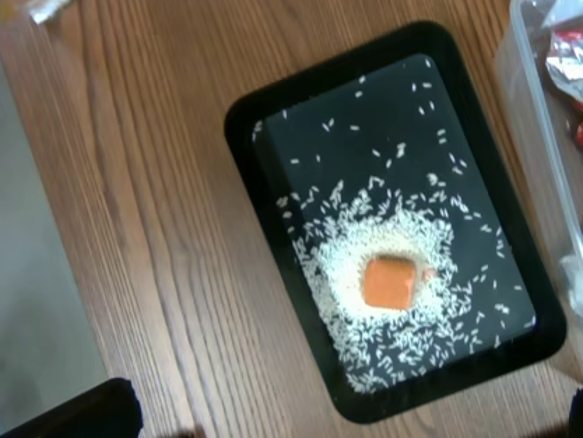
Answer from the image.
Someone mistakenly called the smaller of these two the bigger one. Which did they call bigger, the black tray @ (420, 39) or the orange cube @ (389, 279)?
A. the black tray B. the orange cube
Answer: B
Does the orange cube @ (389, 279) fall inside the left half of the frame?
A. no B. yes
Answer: A
